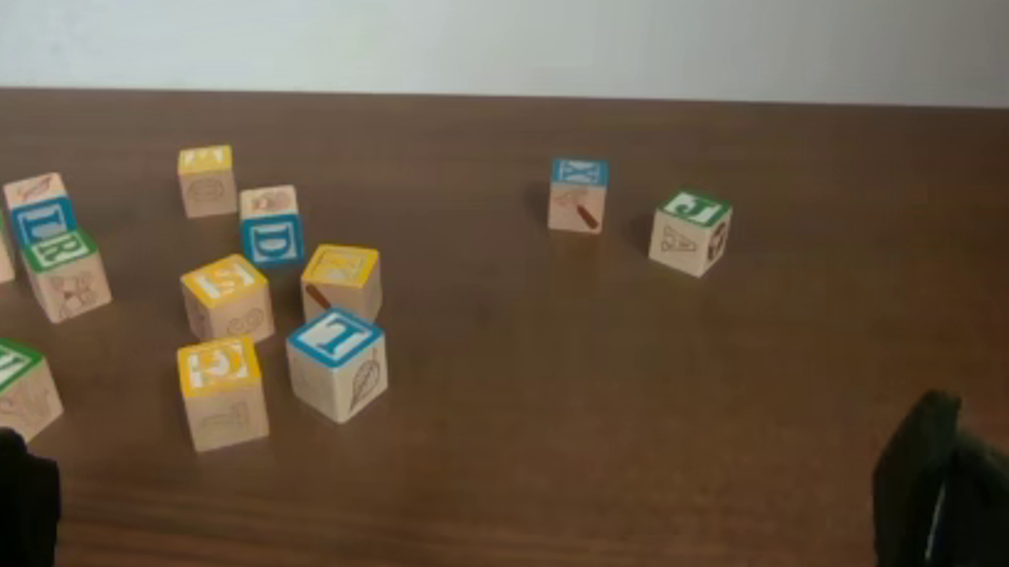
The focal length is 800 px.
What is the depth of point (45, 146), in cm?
56.4
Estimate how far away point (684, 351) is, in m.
0.368
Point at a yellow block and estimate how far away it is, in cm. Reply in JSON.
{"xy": [220, 366], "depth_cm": 31.8}
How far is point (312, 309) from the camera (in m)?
0.379
